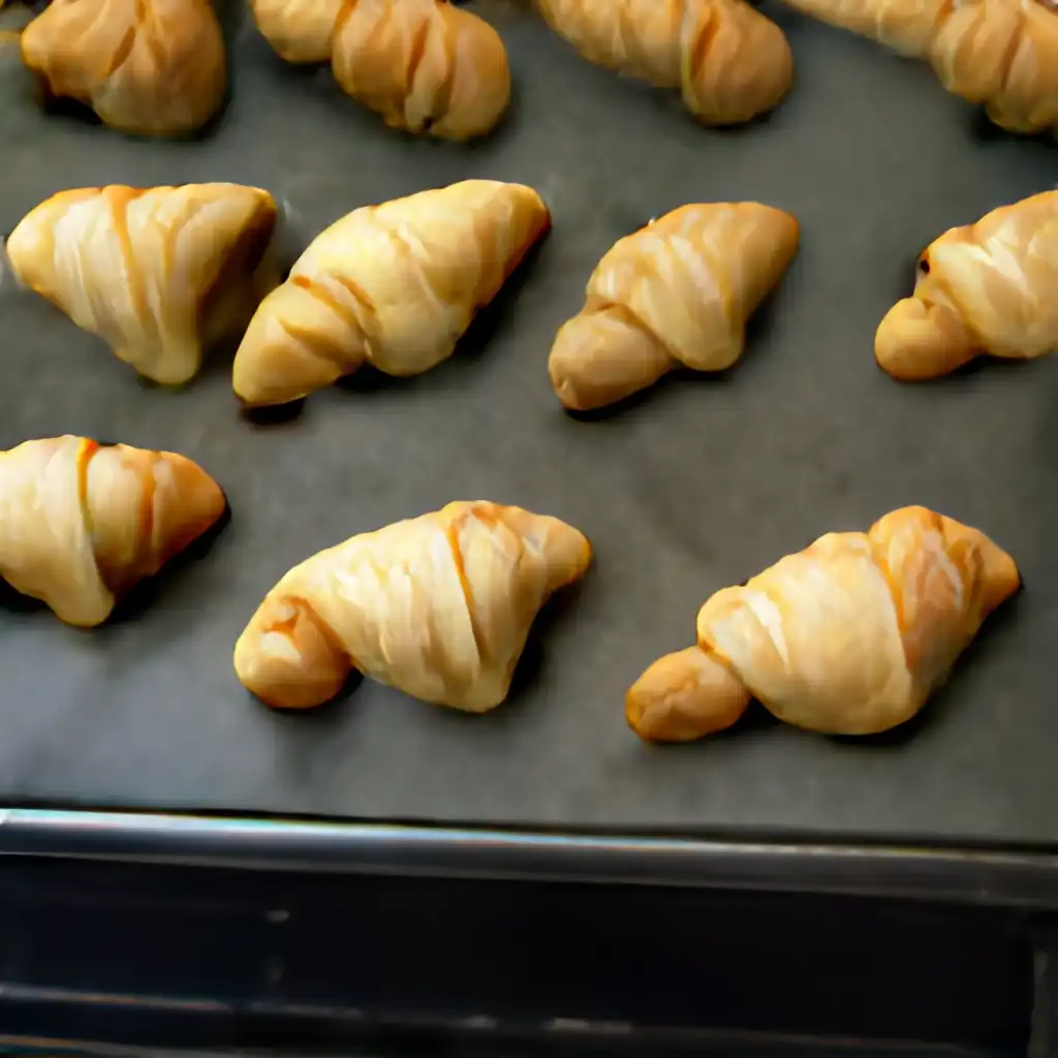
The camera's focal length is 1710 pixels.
Q: How far off is the croissant seen at x=832, y=633 from the surface at x=69, y=299? Tell me briefly.
A: Straight-line distance, the surface at x=69, y=299 to the croissant seen at x=832, y=633: 233 millimeters.
Q: Find the distance between the croissant seen at x=832, y=633 and the camera. Tell me briefly.
A: The camera sees the croissant seen at x=832, y=633 at a depth of 433 millimeters.
Q: From where this photo was taken, how far away is the surface at x=747, y=510? Tell me briefly.
A: Seen from the camera, the surface at x=747, y=510 lies at a depth of 462 millimeters.
Q: The surface at x=69, y=299 vs the surface at x=937, y=819: is the first one farther from the camera? (Y/N)
A: Y.
Q: Checking: how far is the surface at x=124, y=872 from my camera right now? Tell me briefly.
A: Seen from the camera, the surface at x=124, y=872 lies at a depth of 430 millimeters.
Q: How far do you reckon the surface at x=747, y=510 is from the surface at x=124, y=872? Tell me briefly.
A: The surface at x=747, y=510 and the surface at x=124, y=872 sit about 188 millimeters from each other.
